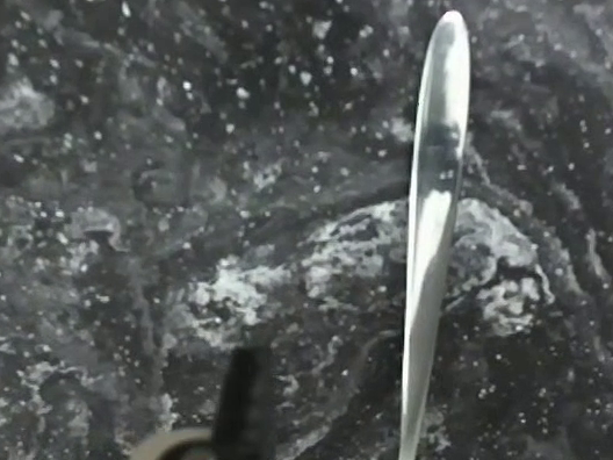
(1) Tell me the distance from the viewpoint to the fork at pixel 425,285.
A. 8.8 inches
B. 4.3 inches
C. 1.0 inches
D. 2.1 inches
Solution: A
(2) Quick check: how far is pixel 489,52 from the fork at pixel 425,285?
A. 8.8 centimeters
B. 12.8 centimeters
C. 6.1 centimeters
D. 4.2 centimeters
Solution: C
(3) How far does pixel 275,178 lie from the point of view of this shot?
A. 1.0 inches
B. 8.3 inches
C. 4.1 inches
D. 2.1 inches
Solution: B
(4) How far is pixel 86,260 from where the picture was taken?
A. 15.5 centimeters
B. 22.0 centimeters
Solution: B
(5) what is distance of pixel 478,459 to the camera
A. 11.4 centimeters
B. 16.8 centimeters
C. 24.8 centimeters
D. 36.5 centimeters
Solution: C
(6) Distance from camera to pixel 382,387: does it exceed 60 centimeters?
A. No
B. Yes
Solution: A
